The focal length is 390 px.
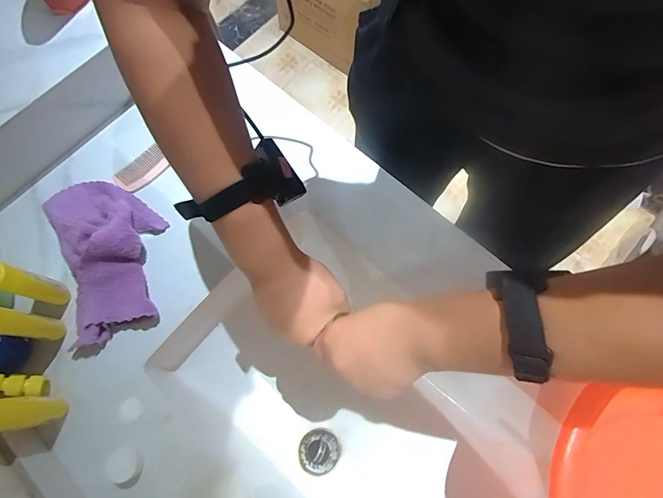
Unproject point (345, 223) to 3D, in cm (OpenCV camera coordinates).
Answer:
(2.0, -3.9, 57.6)

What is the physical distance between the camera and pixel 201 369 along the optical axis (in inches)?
22.87

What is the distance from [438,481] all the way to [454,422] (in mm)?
87

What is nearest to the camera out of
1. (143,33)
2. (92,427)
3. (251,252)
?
(143,33)

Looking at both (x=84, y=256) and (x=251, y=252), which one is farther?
(x=84, y=256)

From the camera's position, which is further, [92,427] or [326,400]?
[326,400]

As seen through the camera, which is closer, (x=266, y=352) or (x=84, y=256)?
(x=84, y=256)

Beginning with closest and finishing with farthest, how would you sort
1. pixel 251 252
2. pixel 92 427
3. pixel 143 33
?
pixel 143 33
pixel 251 252
pixel 92 427

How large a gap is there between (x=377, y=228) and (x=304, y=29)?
3.980ft

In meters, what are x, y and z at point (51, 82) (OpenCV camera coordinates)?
(-0.397, -0.235, 0.532)

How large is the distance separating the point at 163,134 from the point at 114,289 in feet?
0.936

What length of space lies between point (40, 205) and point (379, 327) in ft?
1.828

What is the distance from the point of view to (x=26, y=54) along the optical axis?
1.787ft

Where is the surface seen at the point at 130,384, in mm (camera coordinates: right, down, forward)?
(-267, 179, 502)

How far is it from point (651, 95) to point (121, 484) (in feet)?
2.262

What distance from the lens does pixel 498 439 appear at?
22.34 inches

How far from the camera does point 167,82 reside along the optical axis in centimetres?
30.5

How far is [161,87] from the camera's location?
12.00 inches

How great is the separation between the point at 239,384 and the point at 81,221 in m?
0.340

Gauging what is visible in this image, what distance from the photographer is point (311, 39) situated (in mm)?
1487

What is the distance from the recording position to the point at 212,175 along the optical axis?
0.345 meters

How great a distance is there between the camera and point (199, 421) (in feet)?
1.691

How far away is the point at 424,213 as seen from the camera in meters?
0.569
